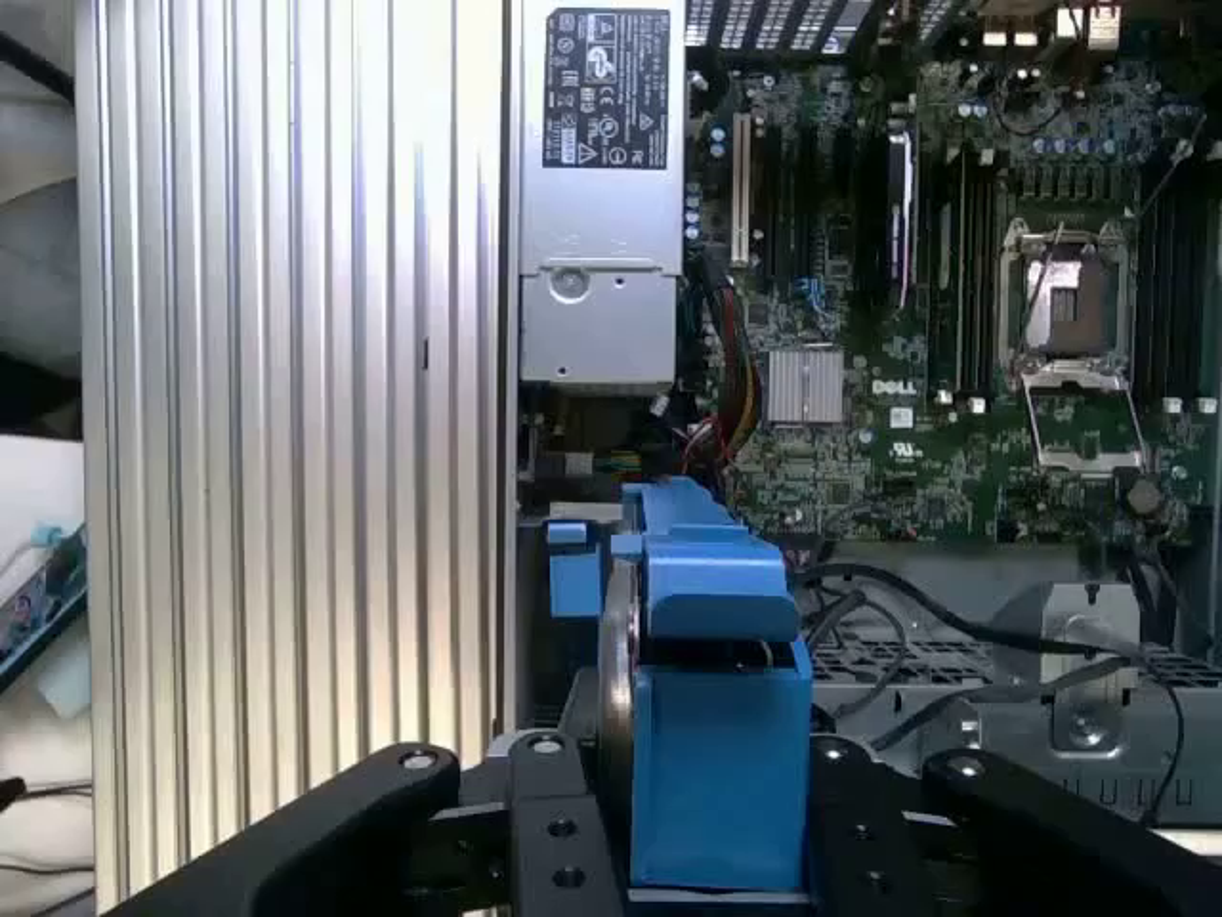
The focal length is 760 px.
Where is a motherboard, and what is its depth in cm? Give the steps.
Pixel: (1012, 386)
Opposite edges: (949, 539), (954, 62)
Span in pixels = sqrt((954 - 949)**2 + (539 - 62)**2) = 477 px
Physical span ~ 28.3 cm
Distance from the camera = focal length * physical span / span in pixels = 760 * 28.3 / 477 = 45.1 cm
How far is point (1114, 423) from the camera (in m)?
0.453
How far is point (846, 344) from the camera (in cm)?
45.3
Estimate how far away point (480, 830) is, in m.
0.102
